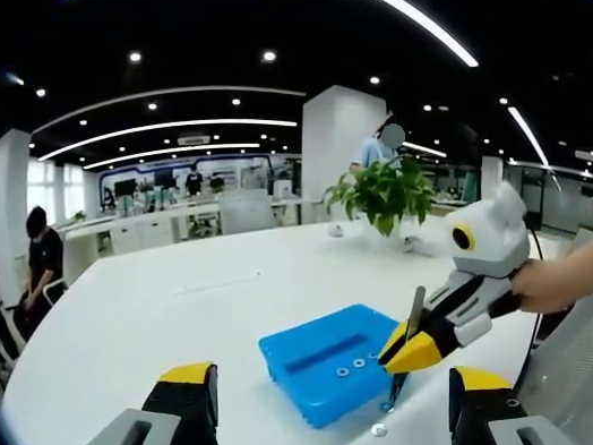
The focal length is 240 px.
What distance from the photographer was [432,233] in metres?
1.042

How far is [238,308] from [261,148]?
17.786 feet

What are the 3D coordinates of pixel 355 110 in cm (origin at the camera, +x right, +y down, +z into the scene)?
(85.3, -178.2, 337.9)

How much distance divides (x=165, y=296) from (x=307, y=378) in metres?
0.414

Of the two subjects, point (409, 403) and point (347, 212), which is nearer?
point (409, 403)

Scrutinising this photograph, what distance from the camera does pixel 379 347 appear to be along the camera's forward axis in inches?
11.35

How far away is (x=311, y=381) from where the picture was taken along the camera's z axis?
0.791 feet

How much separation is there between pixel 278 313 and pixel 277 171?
5076 millimetres

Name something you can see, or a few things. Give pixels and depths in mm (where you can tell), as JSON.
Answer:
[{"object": "washer", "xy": [379, 429], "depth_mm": 159}, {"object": "tweezers", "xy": [418, 309], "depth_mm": 173}, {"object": "blue container", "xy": [311, 396]}]

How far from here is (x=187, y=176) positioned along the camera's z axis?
17.091 feet

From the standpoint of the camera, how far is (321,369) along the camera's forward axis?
261 mm

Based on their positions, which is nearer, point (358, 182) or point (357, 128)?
point (358, 182)

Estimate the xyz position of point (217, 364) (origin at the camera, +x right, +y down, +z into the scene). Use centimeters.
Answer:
(-11.8, 19.0, 28.0)

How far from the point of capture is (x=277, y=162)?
534.5 centimetres

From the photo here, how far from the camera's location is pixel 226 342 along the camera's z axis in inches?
13.02

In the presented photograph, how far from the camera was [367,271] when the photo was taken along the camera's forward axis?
1.995 feet

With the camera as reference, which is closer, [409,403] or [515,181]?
[409,403]

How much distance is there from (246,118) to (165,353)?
5331 millimetres
